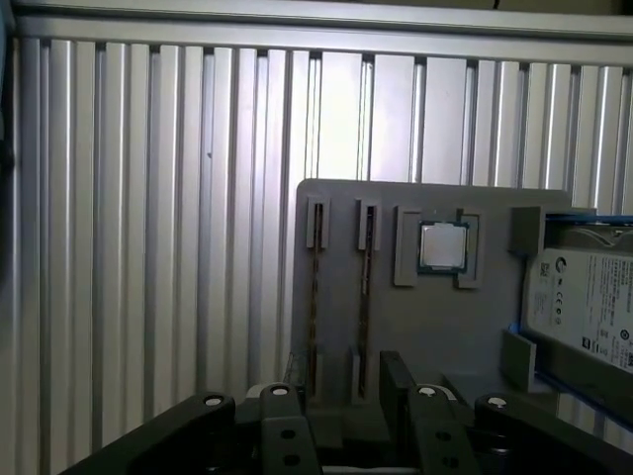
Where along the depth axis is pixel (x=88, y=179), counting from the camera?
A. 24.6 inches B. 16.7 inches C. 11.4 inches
C
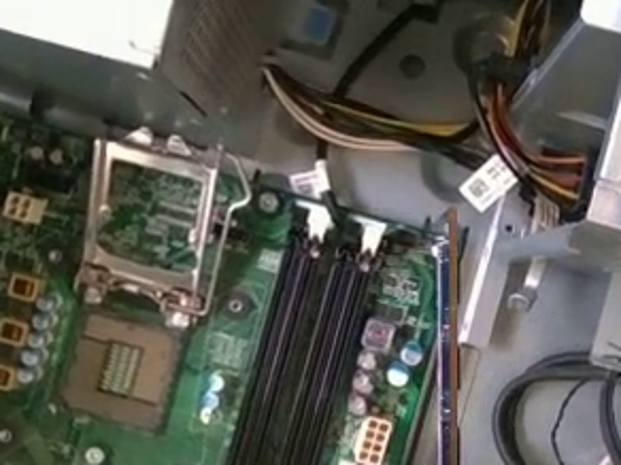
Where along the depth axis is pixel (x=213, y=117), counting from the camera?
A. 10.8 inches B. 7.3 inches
A
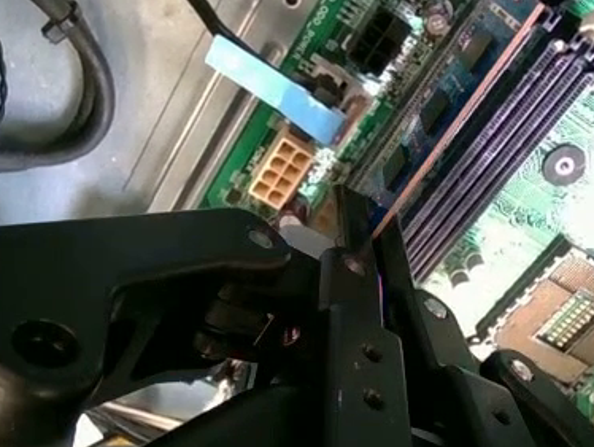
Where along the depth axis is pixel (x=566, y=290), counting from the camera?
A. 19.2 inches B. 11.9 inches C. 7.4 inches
C
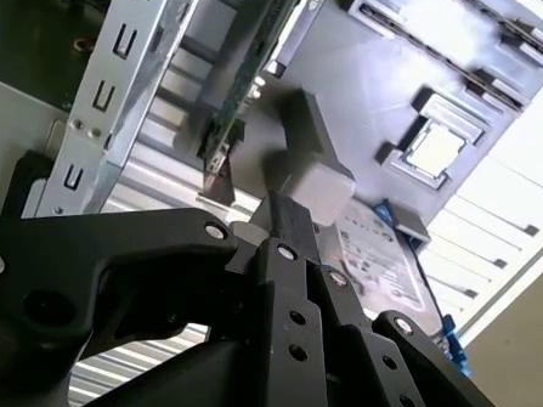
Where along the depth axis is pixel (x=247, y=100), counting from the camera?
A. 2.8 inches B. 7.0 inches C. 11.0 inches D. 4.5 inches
C
